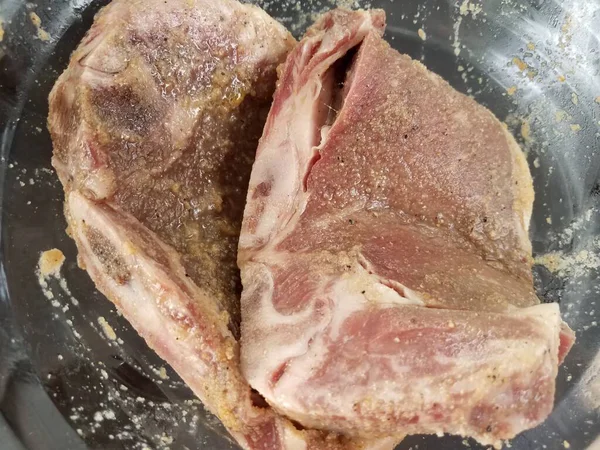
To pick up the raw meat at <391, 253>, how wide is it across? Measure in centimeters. 11.1
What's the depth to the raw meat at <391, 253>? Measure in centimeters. 31.1
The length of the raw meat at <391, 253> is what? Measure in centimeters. 16.0
